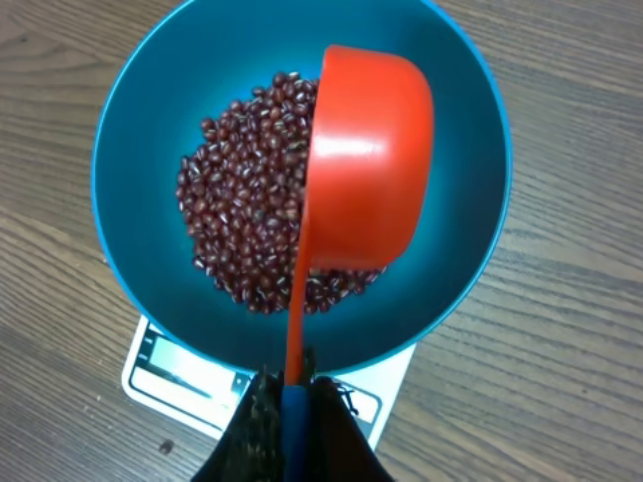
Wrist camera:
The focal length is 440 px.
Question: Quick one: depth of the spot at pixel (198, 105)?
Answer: 22.1 cm.

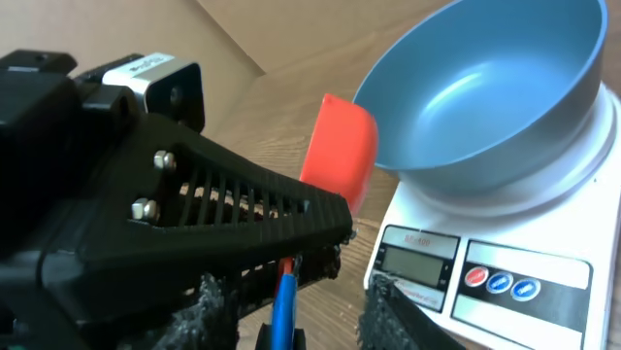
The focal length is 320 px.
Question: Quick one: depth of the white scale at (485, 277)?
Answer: 20.5 cm.

